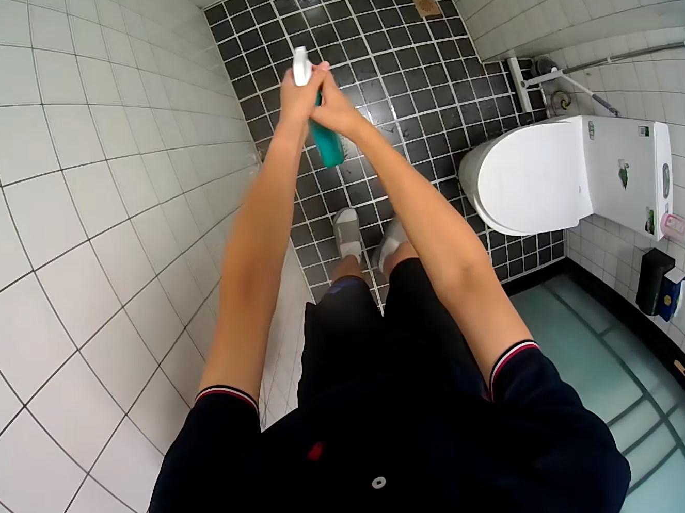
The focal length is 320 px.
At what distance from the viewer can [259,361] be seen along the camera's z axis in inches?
12.70

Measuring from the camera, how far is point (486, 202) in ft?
2.981

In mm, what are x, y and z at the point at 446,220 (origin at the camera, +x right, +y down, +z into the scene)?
(120, -41, 352)

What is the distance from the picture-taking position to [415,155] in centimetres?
126.4

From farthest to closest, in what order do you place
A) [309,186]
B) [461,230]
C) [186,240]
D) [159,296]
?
1. [309,186]
2. [186,240]
3. [159,296]
4. [461,230]

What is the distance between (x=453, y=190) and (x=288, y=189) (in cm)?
110.6

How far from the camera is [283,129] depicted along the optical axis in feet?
1.374

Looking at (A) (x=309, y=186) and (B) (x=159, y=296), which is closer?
(B) (x=159, y=296)

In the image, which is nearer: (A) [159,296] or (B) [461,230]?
(B) [461,230]

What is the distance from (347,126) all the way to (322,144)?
0.464 feet

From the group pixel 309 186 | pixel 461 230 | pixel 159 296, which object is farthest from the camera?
pixel 309 186

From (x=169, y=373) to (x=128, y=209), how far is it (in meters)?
0.254

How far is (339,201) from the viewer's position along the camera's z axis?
1.337 metres

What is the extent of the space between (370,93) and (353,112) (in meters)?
0.848

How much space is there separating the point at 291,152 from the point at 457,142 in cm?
106.8

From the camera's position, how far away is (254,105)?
48.22 inches

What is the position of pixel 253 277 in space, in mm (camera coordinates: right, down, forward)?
(-103, 24, 360)

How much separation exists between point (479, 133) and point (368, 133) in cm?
105.8

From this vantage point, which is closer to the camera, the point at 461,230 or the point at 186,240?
the point at 461,230

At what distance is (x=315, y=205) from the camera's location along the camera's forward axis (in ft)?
4.406

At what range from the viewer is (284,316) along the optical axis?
974mm

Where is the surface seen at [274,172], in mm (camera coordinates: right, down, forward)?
(-89, -113, 406)

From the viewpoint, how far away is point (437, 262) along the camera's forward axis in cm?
35.5
